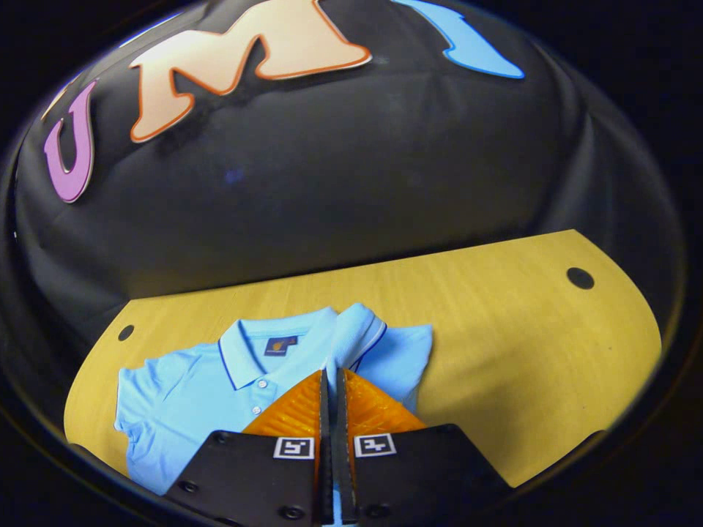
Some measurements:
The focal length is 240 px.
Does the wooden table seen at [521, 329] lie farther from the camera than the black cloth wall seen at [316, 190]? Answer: no
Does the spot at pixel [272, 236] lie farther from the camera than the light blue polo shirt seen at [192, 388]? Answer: yes
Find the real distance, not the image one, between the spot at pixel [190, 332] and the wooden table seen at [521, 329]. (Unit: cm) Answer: The direct distance between the spot at pixel [190, 332] and the wooden table seen at [521, 329] works out to 45.9 centimetres.
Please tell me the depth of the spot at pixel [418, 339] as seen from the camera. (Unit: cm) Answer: The z-distance from the camera to the spot at pixel [418, 339] is 21.9 centimetres.
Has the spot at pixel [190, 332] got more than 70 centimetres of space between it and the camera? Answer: no
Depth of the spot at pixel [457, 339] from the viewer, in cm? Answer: Relative to the camera, the spot at pixel [457, 339] sits at a depth of 22.0 centimetres.
